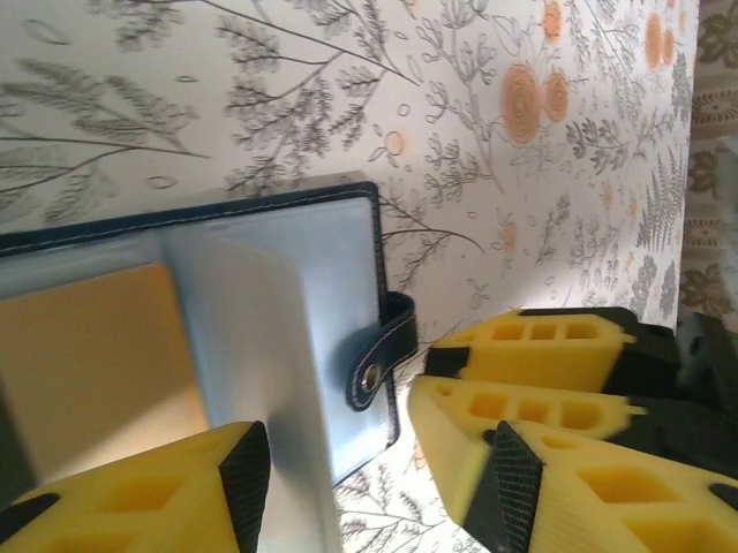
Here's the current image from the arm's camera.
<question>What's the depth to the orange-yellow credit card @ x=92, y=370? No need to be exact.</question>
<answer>100 mm.</answer>
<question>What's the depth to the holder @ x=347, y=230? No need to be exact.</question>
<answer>147 mm.</answer>
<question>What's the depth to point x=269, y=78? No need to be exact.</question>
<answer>131 mm.</answer>
